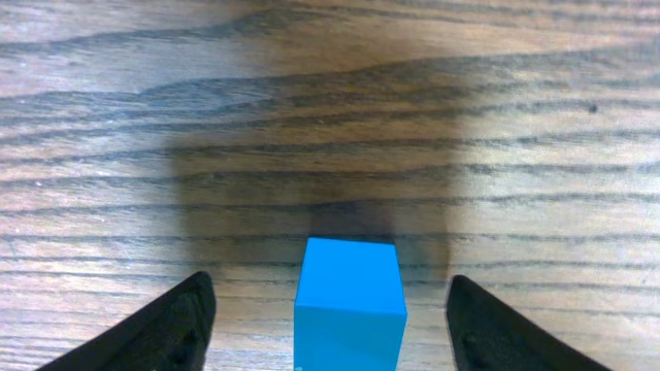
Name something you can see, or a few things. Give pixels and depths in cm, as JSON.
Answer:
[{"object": "blue cube", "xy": [350, 277], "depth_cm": 8.3}, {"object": "desk", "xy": [495, 123], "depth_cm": 8.0}]

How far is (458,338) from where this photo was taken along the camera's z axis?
87 millimetres

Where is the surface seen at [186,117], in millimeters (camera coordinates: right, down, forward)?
(-35, -18, 83)

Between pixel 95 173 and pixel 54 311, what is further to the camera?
pixel 54 311

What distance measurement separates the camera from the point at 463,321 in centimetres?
8.3

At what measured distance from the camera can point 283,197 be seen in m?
0.091

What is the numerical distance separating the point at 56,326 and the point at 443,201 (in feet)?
0.452

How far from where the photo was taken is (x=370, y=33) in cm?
7.3

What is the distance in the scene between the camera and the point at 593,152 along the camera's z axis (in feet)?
0.267

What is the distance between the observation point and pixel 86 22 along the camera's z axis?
0.248 feet

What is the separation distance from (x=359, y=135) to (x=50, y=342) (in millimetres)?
135

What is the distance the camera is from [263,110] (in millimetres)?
82

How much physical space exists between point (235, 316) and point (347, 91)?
81 mm

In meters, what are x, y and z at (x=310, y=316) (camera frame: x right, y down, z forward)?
(-0.004, 0.029, 0.076)

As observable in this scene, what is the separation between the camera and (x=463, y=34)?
2.85 inches

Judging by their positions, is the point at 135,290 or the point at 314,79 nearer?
the point at 314,79

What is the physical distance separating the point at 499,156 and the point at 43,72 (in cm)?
11.3

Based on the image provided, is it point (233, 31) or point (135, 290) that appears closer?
point (233, 31)
